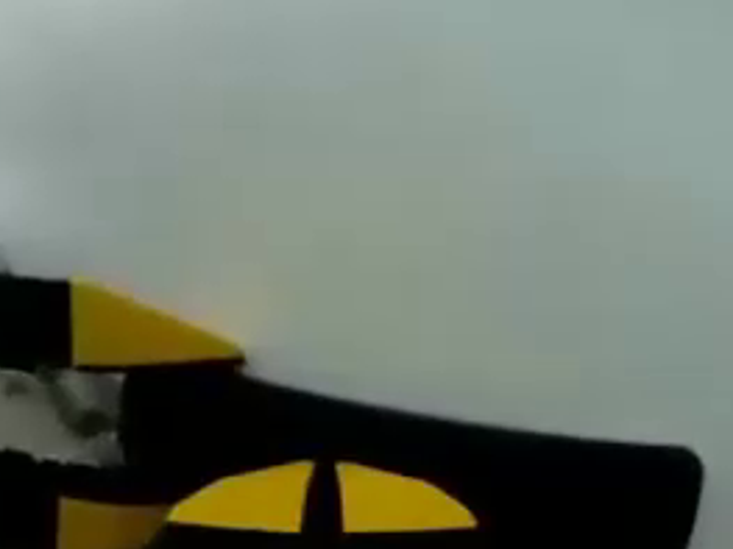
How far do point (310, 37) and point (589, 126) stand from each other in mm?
92

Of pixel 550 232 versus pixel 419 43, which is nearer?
pixel 550 232

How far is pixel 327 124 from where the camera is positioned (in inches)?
6.69

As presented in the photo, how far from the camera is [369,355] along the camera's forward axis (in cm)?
15.5

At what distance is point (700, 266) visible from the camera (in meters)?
0.12

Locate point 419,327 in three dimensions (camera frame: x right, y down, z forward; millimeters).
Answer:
(14, 14, 151)

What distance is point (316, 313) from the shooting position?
16.3 centimetres

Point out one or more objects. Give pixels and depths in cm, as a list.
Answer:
- remote (536,480): 11.9 cm

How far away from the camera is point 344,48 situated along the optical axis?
0.17 m

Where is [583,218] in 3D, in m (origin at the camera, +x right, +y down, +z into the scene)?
(0.053, -0.012, 0.137)

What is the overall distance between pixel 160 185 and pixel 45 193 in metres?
0.07

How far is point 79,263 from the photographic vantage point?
205 mm

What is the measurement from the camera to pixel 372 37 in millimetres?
167

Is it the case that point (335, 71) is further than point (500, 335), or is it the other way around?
point (335, 71)

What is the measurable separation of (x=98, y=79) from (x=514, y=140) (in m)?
0.17

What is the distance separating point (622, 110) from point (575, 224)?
0.03 meters

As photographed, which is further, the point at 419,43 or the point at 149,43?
the point at 149,43

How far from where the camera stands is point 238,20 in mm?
190
